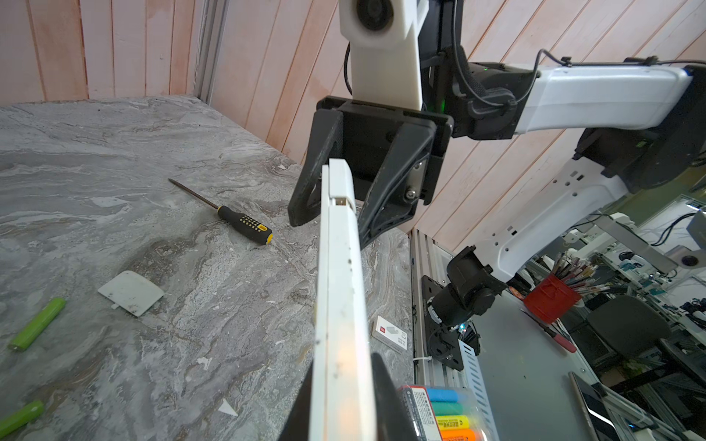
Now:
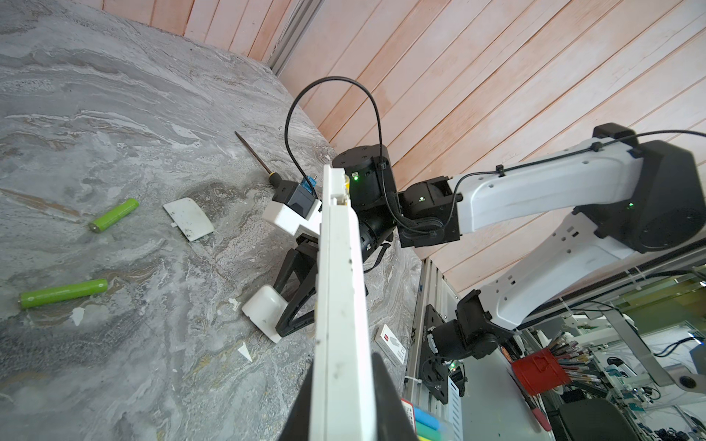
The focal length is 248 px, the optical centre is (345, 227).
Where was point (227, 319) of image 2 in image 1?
[200, 382]
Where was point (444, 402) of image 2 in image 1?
[459, 369]
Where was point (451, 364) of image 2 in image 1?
[460, 326]
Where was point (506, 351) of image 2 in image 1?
[514, 290]
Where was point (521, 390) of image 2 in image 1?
[538, 323]
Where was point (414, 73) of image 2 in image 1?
[341, 52]
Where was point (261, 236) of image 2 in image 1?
[222, 278]
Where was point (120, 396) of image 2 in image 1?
out of view
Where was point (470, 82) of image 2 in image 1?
hidden
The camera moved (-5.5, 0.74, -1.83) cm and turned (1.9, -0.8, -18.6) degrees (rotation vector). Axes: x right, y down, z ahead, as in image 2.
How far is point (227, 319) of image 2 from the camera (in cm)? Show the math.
In image 1: (200, 382)
Lens distortion: small, but non-square pixels can throw off triangulation
Depth by eye ≈ 25.7 cm
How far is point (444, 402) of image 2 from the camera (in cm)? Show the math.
In image 1: (459, 369)
Lens distortion: small, but non-square pixels can throw off triangulation
Depth by eye ≈ 42.9 cm
